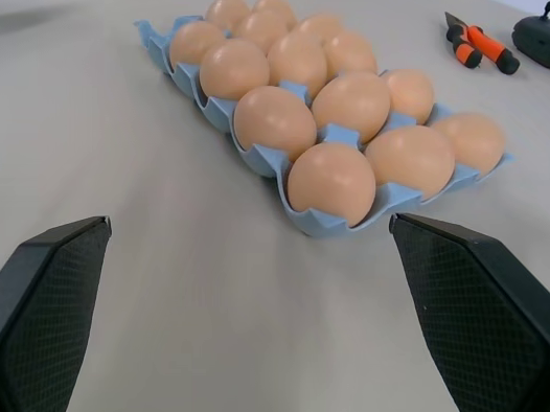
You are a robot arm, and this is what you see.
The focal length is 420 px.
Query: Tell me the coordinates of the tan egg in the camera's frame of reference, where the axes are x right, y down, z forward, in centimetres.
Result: (4.4, -0.9, 18.2)
